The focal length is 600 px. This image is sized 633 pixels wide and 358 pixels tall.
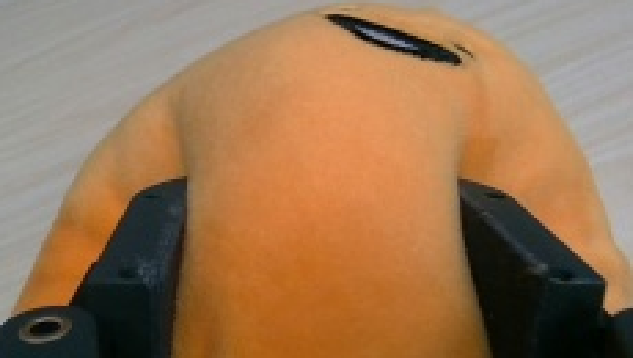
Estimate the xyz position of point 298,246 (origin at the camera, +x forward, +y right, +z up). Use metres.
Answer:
(0.084, -0.003, -0.010)

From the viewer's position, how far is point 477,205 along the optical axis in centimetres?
9.3

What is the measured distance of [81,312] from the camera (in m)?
0.07

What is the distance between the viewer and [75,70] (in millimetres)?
314

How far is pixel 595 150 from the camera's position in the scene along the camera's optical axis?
238mm

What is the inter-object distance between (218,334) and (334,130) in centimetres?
3.5

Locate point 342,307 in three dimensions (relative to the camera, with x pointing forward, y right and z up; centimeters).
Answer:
(8.2, 0.3, -1.7)

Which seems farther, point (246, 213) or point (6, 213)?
point (6, 213)

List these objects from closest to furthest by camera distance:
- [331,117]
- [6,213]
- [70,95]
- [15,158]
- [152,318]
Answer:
[152,318] < [331,117] < [6,213] < [15,158] < [70,95]

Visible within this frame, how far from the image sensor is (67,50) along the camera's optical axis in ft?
1.09

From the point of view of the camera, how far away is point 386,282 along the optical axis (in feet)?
0.27

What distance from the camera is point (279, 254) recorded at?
8.4 centimetres

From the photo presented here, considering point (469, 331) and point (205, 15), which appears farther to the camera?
point (205, 15)

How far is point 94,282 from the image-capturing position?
0.07m

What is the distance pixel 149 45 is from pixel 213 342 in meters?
0.28

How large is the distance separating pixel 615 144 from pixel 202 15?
22.8 centimetres

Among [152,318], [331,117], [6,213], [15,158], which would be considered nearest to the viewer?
[152,318]

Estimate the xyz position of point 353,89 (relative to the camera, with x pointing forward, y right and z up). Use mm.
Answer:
(103, 6, 15)

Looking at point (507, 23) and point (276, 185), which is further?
point (507, 23)

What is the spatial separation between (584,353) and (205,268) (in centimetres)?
5.0

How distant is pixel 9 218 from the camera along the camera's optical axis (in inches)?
9.19
